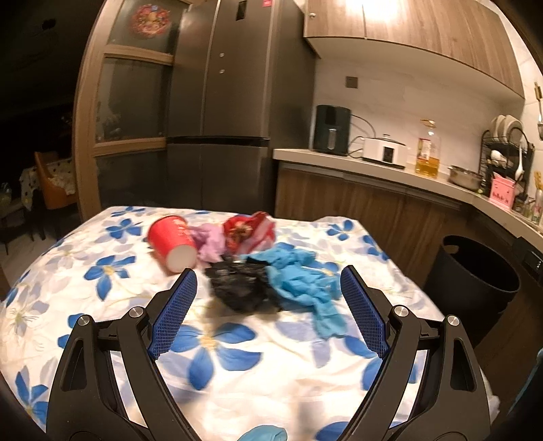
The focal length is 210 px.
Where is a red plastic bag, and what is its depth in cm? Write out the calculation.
Pixel: (247, 234)
Edges: (225, 238), (274, 228)
Size in the image = sqrt((274 - 225)**2 + (238 - 228)**2) = 50 px
Physical size ~ 8.3 cm
Distance from the camera = focal length * physical size / size in the image = 210 * 8.3 / 50 = 34.9 cm
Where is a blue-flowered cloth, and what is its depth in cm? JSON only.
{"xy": [236, 374], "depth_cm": 15.1}
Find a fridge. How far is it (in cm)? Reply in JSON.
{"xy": [244, 71], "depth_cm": 76.8}
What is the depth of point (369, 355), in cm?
17.2
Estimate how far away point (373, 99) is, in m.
1.106
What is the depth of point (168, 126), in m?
1.100
